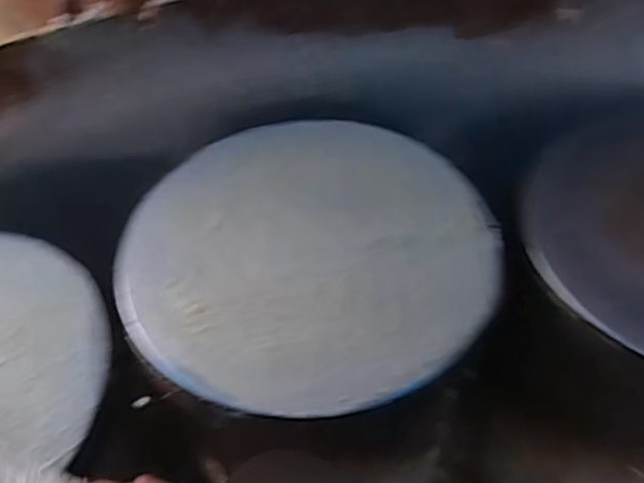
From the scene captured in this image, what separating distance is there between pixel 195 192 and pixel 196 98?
0.274 meters

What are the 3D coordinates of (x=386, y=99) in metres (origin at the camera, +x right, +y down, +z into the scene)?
(0.091, -0.203, 0.958)

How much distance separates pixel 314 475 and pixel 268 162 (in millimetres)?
470

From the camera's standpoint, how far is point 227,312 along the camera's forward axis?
0.623 meters

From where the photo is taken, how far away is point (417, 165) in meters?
0.719

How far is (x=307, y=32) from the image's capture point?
865 millimetres

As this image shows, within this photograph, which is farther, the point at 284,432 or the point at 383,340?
the point at 284,432

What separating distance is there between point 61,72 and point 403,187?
42.7 centimetres

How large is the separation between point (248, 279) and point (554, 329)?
0.317m

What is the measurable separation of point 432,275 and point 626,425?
10.40 inches

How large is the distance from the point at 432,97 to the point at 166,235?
45.8cm

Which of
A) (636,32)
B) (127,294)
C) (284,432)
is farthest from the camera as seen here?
(284,432)

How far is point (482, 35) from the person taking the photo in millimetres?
882

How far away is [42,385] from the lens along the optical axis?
0.563 meters

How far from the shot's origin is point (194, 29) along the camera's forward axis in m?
0.800

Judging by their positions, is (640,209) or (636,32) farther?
(636,32)

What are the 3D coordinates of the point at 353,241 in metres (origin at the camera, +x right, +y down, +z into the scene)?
(0.031, 0.000, 0.660)

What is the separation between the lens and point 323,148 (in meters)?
0.730

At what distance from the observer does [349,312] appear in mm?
612

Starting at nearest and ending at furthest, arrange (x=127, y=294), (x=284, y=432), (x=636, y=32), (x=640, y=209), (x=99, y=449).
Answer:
1. (x=99, y=449)
2. (x=127, y=294)
3. (x=640, y=209)
4. (x=636, y=32)
5. (x=284, y=432)

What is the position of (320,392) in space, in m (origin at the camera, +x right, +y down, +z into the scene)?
(-0.002, 0.130, 0.561)

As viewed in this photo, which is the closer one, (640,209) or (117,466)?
(117,466)

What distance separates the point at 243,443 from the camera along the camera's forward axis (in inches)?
36.52
